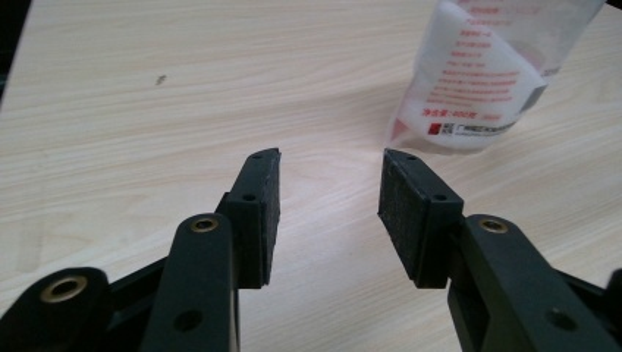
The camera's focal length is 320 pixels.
Q: Straight-line distance, the pouch located at (486, 75) to point (22, 101)?
A: I'd say 31.9 centimeters.
Q: depth of the pouch located at (486, 75)
A: Estimated at 18.8 centimeters.
Q: Checking: how far is point (452, 87) from my camera right now?
A: 19.3 centimeters or so.
Q: Point (596, 66) is further than point (118, 228) by how much?
A: Looks like 18.6 centimeters.
Q: Depth of point (322, 104) from the viewer?
A: It's 26.5 centimeters away.
Q: What's the depth of point (459, 175) in this frame?
A: Estimated at 22.8 centimeters.
Q: What is the distance between the camera and point (357, 332)?
A: It's roughly 15.2 centimeters from the lens.
Q: What's the depth to point (22, 101)?
A: About 23.3 centimeters.
